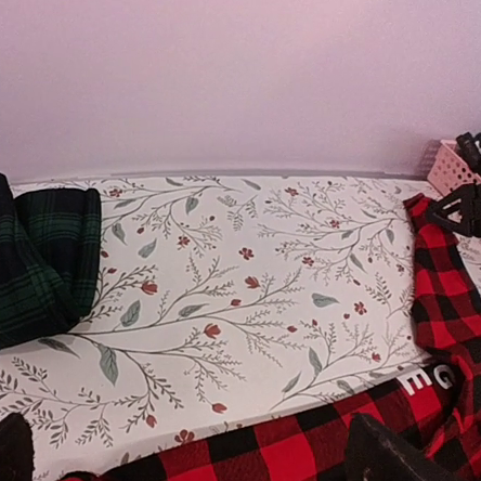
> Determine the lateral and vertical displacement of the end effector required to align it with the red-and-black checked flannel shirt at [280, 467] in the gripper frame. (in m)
Right: 0.070 meters, down: 0.167 meters.
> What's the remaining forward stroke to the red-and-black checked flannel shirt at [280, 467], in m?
0.088 meters.
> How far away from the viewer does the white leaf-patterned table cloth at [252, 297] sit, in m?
0.367 meters.
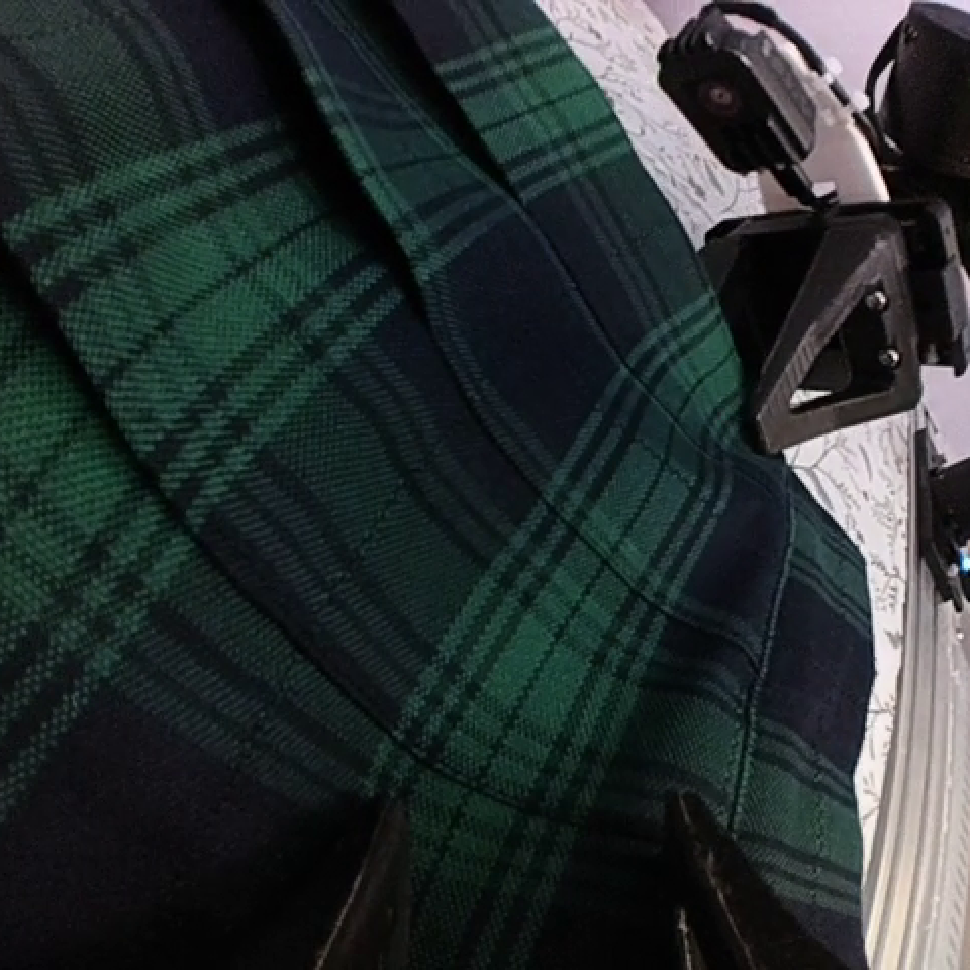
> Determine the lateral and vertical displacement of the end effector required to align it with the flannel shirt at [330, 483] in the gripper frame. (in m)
Left: 0.028 meters, up: 0.046 meters.
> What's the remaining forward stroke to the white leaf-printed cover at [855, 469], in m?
0.268 meters.
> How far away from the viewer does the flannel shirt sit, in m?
0.092 meters.
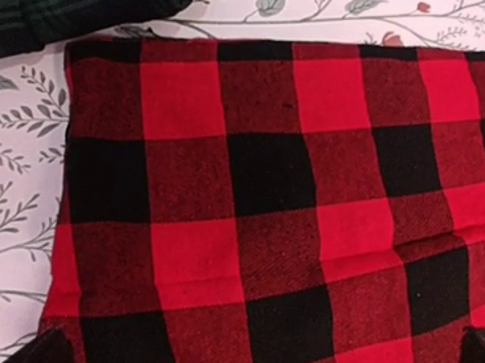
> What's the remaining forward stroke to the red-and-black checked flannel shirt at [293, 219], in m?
0.109 meters.
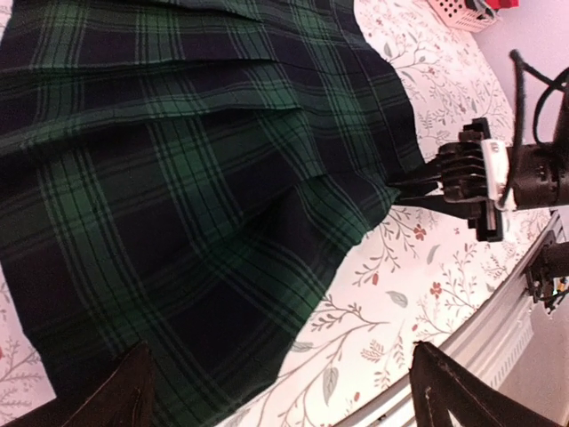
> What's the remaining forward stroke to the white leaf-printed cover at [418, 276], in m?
0.155 meters.
